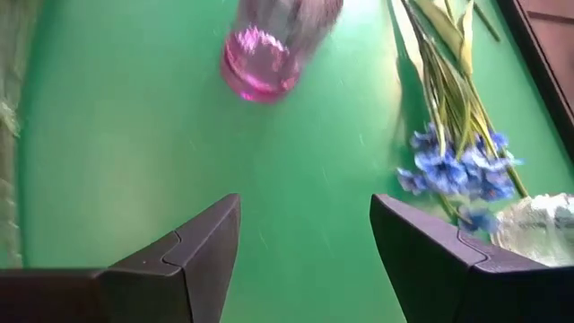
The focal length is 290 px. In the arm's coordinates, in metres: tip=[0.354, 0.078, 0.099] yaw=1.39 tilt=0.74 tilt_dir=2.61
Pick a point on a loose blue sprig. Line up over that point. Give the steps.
Loose blue sprig: pixel (462, 170)
Spot straight below the gripper: (253, 232)
Gap right in the image ≈ 0.166 m
Gap up in the image ≈ 0.051 m
Image right, in the arm's axes = (cos(yaw), sin(yaw)) = (cos(1.39), sin(1.39)) = (0.180, 0.984)
Image up, in the arm's axes = (-sin(yaw), cos(yaw)) = (-0.984, 0.180)
Move = gap right × image right + gap up × image up = 0.166 × (0.180, 0.984) + 0.051 × (-0.984, 0.180) = (-0.020, 0.173) m
Goal = tip + move = (0.354, 0.078) + (-0.020, 0.173) = (0.334, 0.251) m
Distance to move = √((-0.020)² + 0.173²) = 0.174 m
Already lined up (within 0.02 m)? 0.174 ≥ 0.02, so no
